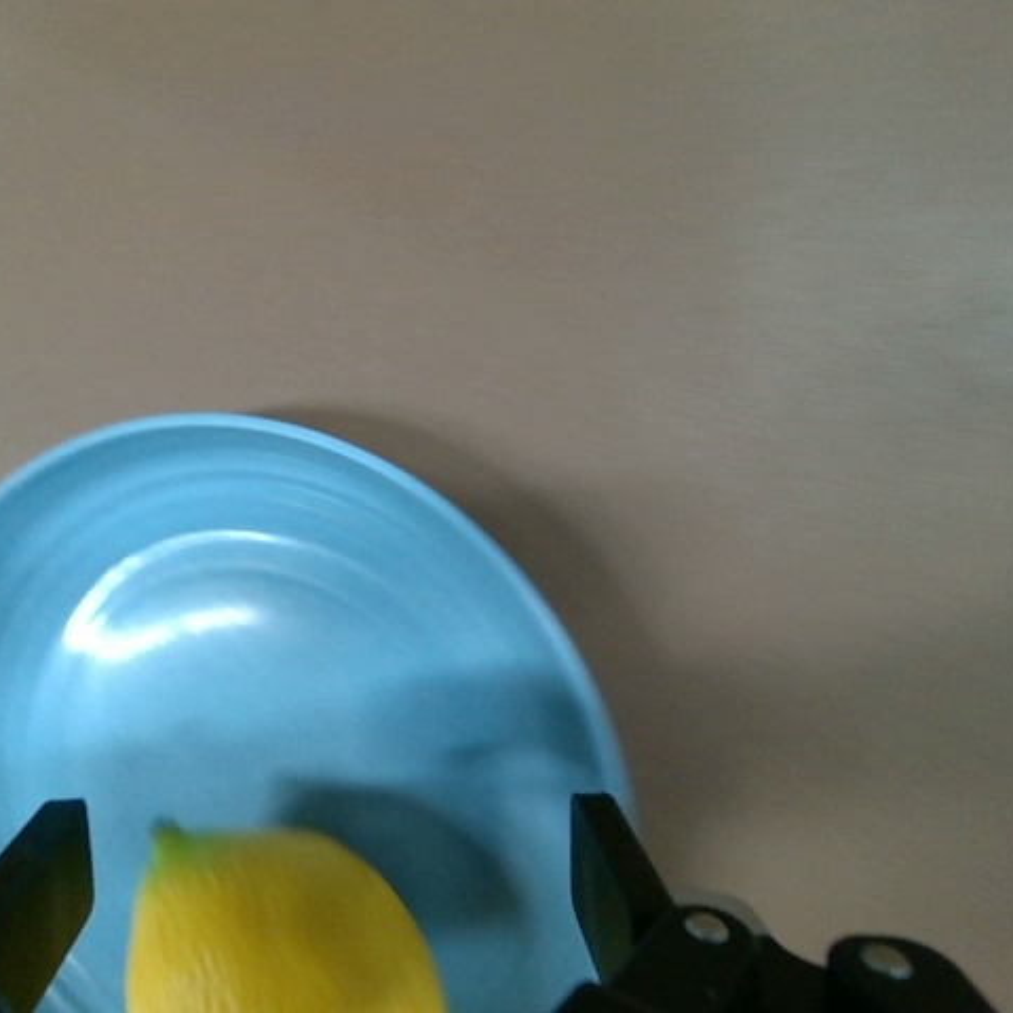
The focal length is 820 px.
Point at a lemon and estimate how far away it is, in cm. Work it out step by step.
Location: (258, 919)
Opposite edges: (134, 919), (412, 919)
Size in the image = 412 - 134 = 278 px
True size ≈ 5.7 cm
Distance from the camera = focal length × true size / size in the image = 820 × 5.7 / 278 = 16.8 cm
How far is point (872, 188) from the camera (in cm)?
17.4
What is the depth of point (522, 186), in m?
0.193
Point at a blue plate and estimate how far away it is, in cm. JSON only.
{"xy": [205, 621], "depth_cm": 21.7}
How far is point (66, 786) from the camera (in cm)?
23.1
